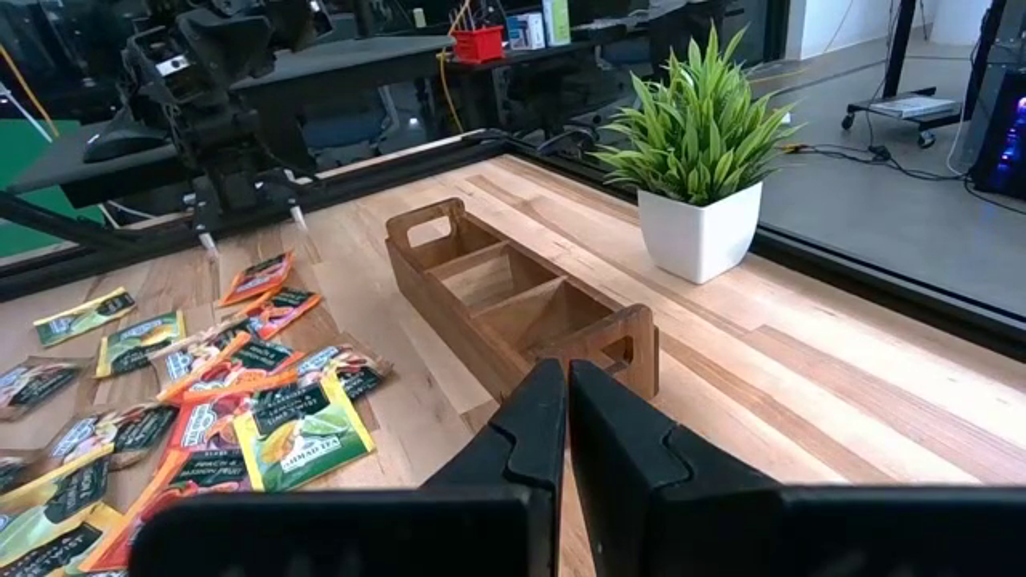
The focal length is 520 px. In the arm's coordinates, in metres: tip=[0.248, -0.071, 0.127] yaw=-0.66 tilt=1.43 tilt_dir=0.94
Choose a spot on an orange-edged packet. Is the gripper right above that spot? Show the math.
Orange-edged packet: pixel (282, 305)
Where the gripper would land: below the image
Gap right in the image ≈ -0.247 m
Gap up in the image ≈ 0.303 m
Image right, in the arm's axes = (cos(yaw), sin(yaw)) = (cos(-0.66), sin(-0.66)) = (0.790, -0.613)
Image up, in the arm's axes = (-sin(yaw), cos(yaw)) = (0.613, 0.790)
Move = gap right × image right + gap up × image up = -0.247 × (0.790, -0.613) + 0.303 × (0.613, 0.790) = (-0.009, 0.391) m
Goal = tip + move = (0.248, -0.071) + (-0.009, 0.391) = (0.239, 0.320) m
Length of the move = √((-0.009)² + 0.391²) = 0.391 m
Lined up (within 0.02 m)? 0.391 ≥ 0.02, so no
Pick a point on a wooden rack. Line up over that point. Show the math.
Wooden rack: pixel (515, 313)
Where the gripper would land: below the image
Gap right in the image ≈ -0.034 m
Gap up in the image ≈ 0.200 m
Image right, in the arm's axes = (cos(yaw), sin(yaw)) = (cos(-0.66), sin(-0.66)) = (0.790, -0.613)
Image up, in the arm's axes = (-sin(yaw), cos(yaw)) = (0.613, 0.790)
Move = gap right × image right + gap up × image up = -0.034 × (0.790, -0.613) + 0.200 × (0.613, 0.790) = (0.096, 0.179) m
Goal = tip + move = (0.248, -0.071) + (0.096, 0.179) = (0.344, 0.108) m
Length of the move = √(0.096² + 0.179²) = 0.203 m
Lined up already (within 0.02 m)? 0.203 ≥ 0.02, so no
